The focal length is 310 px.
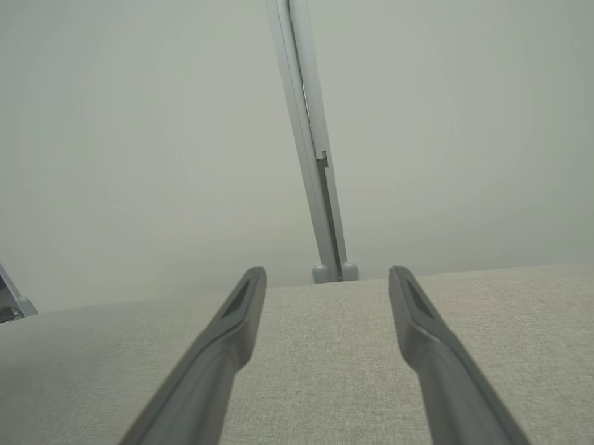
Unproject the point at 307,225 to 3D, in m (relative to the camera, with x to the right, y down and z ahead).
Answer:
(0.025, 0.009, 0.710)

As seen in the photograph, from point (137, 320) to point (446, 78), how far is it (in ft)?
2.098

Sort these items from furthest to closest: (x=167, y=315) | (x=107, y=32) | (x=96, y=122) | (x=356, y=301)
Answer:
(x=96, y=122), (x=107, y=32), (x=167, y=315), (x=356, y=301)

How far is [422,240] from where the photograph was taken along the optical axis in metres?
0.658

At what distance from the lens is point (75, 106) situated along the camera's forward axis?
72.7 cm

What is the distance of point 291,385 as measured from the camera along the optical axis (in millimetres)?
235

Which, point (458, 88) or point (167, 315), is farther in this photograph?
point (458, 88)

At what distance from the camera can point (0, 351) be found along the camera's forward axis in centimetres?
41.8

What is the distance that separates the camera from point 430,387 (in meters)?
0.068

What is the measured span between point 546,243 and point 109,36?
39.24 inches

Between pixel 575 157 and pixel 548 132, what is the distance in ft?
0.245

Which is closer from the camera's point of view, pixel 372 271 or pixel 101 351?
pixel 101 351

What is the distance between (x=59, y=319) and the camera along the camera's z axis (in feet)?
1.608

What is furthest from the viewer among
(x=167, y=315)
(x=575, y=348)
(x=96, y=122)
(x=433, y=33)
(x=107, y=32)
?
(x=96, y=122)

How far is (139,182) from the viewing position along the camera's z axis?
2.492ft

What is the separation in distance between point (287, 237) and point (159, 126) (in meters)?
0.367

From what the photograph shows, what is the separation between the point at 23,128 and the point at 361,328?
921 millimetres

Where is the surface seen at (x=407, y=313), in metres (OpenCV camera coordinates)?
(0.031, 0.025, 0.081)

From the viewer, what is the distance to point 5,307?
1398 mm

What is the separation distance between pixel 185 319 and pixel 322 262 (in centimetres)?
40.7

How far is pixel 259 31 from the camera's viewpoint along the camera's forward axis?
59.9 cm

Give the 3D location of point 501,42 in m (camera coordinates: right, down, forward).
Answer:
(0.352, -0.311, 0.513)

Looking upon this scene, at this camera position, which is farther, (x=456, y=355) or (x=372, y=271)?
(x=372, y=271)
